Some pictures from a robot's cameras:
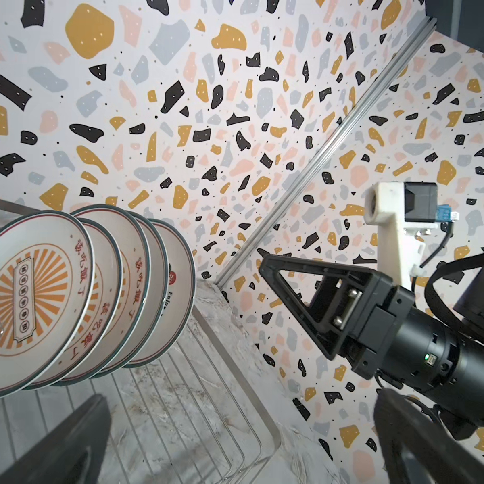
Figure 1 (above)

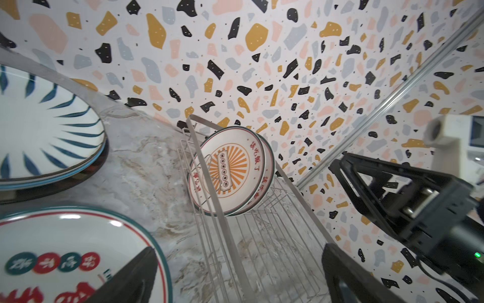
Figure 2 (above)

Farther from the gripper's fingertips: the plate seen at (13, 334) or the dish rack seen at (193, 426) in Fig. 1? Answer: the dish rack
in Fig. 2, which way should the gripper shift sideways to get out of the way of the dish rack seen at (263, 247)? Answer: left
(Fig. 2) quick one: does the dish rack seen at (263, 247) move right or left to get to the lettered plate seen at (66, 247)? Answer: left
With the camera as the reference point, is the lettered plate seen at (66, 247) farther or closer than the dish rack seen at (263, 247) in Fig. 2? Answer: closer
